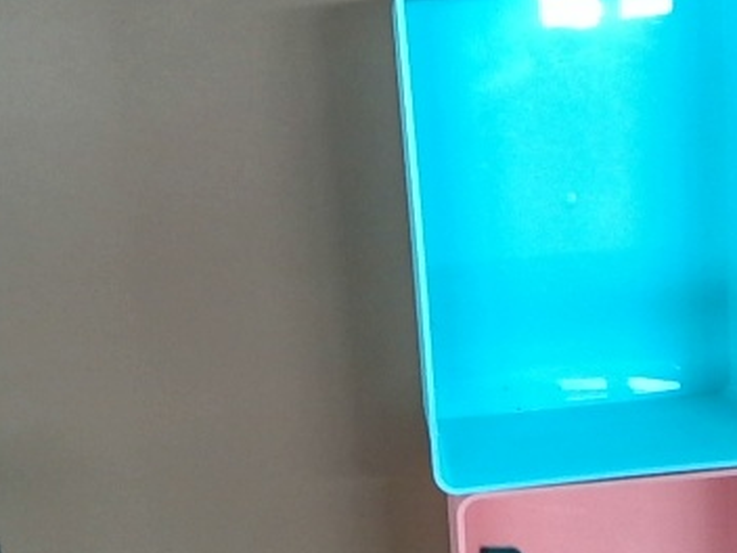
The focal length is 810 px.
The spot at 344,526: less than 820 mm from camera?
Answer: yes
The spot at 59,151 from the blue bin at 608,183, distance?
Answer: ~378 mm
What's the z-distance of the blue bin at 608,183 from the camera?
Answer: ~575 mm
Could you estimate how far the spot at 727,355 is from the camera?
Answer: ~604 mm
